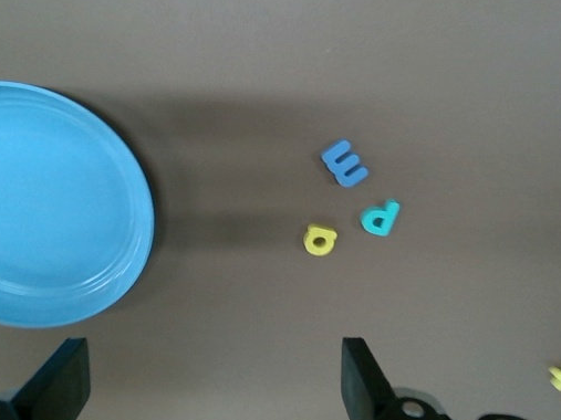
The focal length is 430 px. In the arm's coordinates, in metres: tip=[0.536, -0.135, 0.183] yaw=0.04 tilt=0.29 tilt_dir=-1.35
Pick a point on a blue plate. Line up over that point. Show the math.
Blue plate: at (20, 210)
Spot straight below the gripper: (216, 176)
Gap right in the picture ≈ -0.154 m
Gap up in the picture ≈ -0.020 m
Picture right, in the arm's axes = (cos(yaw), sin(yaw)) = (cos(0.04), sin(0.04)) = (0.999, 0.040)
Picture up, in the arm's axes = (-sin(yaw), cos(yaw)) = (-0.040, 0.999)
Move = gap right * picture right + gap up * picture up = -0.154 * (0.999, 0.040) + (-0.020) * (-0.040, 0.999) = (-0.153, -0.026) m
Goal = tip + move = (0.536, -0.135) + (-0.153, -0.026) = (0.383, -0.161) m
Distance to move = sqrt((-0.153)^2 + (-0.026)^2) = 0.155 m
Lined up to begin with (within 0.02 m)? 0.155 >= 0.02, so no
